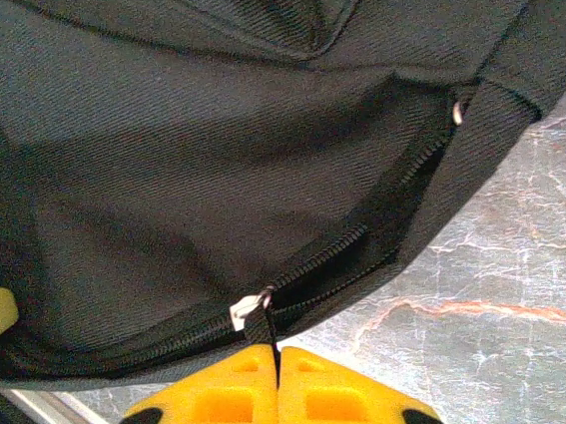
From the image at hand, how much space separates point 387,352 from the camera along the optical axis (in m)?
0.20

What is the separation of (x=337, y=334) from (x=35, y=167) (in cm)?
16.8

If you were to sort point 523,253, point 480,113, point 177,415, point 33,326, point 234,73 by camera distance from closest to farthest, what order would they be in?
1. point 177,415
2. point 480,113
3. point 234,73
4. point 33,326
5. point 523,253

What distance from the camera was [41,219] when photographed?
16.8 cm

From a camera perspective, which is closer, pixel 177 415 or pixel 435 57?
pixel 177 415

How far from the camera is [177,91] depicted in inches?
5.63

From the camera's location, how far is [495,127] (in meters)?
0.12

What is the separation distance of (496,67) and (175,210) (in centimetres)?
12.3

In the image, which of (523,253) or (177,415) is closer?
(177,415)

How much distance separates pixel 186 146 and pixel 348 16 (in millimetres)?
76

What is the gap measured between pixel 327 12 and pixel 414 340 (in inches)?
6.27

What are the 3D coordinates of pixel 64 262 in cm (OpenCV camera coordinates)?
(-9.1, 2.1, 16.0)

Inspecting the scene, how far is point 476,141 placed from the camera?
119 mm

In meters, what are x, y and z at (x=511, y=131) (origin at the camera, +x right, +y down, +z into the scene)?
(0.072, -0.025, 0.123)

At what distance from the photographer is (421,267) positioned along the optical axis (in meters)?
0.20

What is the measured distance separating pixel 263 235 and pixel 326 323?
0.09 m

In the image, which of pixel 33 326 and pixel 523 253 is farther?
pixel 523 253

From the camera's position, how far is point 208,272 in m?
0.15

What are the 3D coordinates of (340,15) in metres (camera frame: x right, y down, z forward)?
(0.021, -0.071, 0.141)

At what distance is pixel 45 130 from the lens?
15.9 centimetres

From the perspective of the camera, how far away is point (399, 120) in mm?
140

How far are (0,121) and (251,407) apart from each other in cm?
16.3

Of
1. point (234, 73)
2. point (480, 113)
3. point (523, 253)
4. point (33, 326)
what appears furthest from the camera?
point (523, 253)
